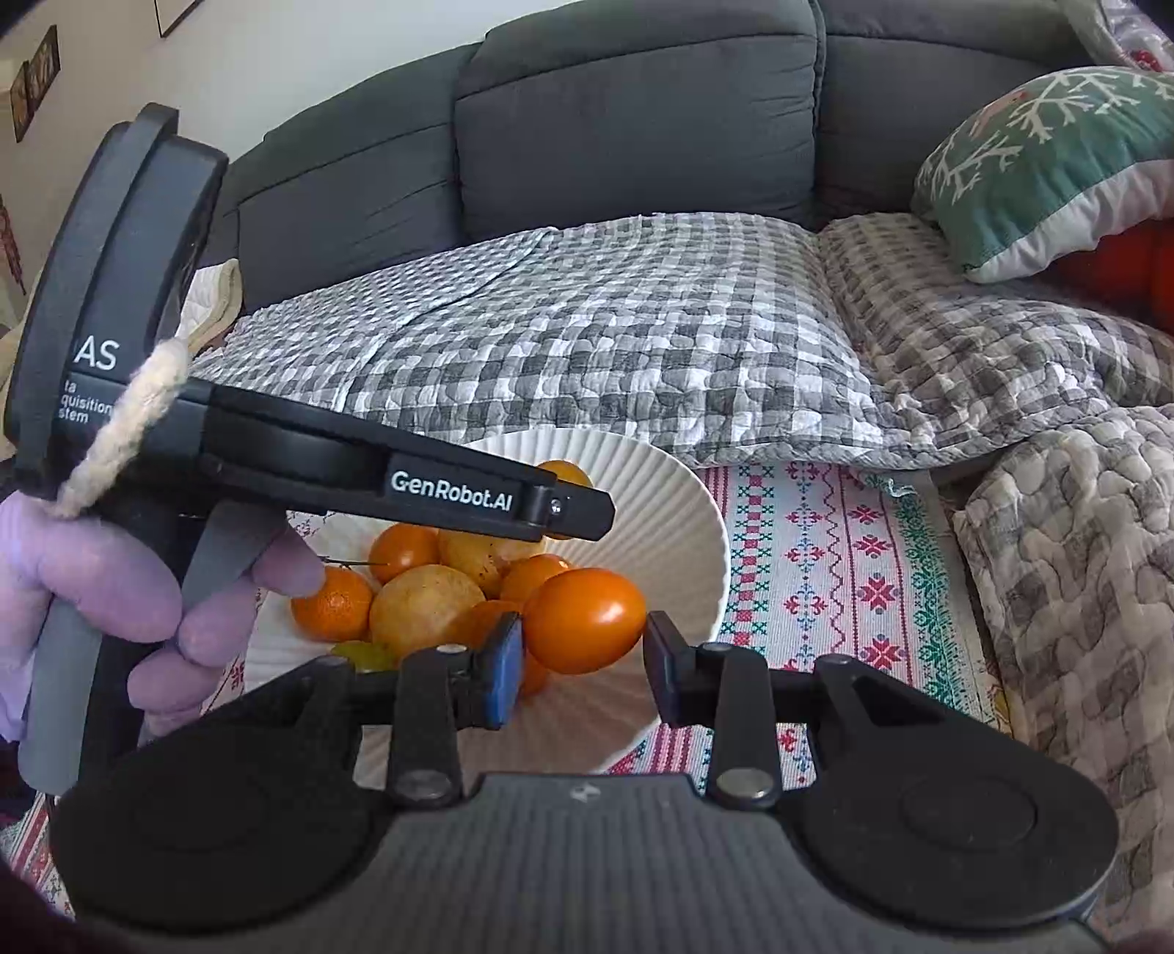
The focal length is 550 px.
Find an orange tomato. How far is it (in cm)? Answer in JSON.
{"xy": [585, 617], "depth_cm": 13.3}
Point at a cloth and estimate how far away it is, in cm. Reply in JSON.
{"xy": [715, 339], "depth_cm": 30.5}
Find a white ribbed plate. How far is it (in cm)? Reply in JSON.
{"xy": [666, 541], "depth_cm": 21.6}
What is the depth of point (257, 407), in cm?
8.7
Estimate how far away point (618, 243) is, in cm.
59.8
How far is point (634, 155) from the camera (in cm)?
63.8
